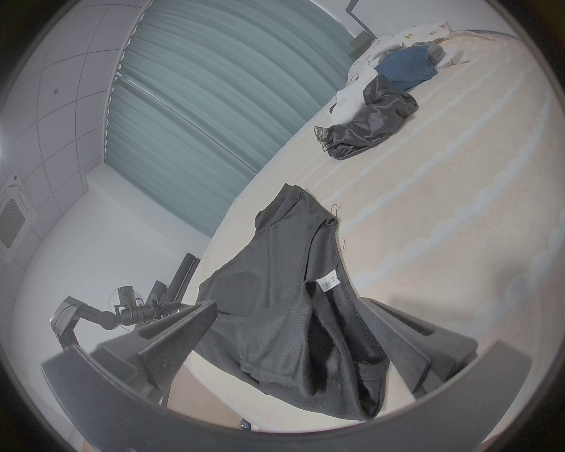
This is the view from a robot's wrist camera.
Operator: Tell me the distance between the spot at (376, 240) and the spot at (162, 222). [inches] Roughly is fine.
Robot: Looks like 112 inches.
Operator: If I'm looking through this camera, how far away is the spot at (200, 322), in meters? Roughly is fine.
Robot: About 0.07 meters.
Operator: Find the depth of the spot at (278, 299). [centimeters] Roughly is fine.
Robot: That's 20 centimeters.
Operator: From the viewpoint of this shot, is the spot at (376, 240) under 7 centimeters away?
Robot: No.
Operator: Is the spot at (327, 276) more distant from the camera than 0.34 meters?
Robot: No.
